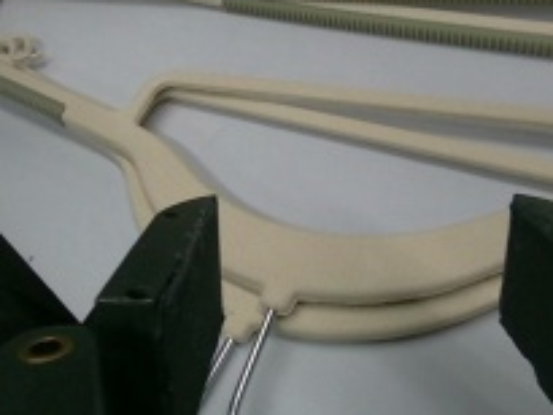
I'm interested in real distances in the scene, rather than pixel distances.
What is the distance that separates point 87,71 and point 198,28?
0.046 m

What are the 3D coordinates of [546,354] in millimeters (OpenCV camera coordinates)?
(40, 22, 84)

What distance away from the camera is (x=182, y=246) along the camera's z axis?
0.282ft

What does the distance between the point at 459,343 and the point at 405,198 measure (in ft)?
0.145

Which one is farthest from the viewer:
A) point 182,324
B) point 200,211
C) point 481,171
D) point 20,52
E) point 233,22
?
point 20,52

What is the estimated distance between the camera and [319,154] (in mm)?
178

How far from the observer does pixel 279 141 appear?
0.186 meters

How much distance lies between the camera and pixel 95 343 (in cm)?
7.0

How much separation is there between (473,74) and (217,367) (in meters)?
0.117

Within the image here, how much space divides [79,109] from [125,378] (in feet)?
0.519

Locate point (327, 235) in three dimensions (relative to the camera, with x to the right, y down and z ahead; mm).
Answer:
(14, 7, 155)

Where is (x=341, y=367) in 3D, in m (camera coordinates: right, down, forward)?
(0.016, 0.038, 0.138)

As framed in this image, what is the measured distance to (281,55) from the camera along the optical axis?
0.686 ft

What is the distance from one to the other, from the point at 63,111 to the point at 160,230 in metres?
0.141

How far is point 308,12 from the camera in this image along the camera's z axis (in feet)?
0.703

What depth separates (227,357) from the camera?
14.8 cm

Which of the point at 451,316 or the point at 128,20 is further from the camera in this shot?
the point at 128,20

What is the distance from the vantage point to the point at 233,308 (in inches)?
6.02

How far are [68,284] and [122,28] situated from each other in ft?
0.387

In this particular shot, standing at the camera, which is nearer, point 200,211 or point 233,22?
point 200,211

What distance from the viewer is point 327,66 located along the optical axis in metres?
0.200

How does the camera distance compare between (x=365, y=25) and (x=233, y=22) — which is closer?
(x=365, y=25)

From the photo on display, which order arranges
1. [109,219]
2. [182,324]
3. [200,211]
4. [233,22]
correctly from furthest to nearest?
[233,22]
[109,219]
[200,211]
[182,324]
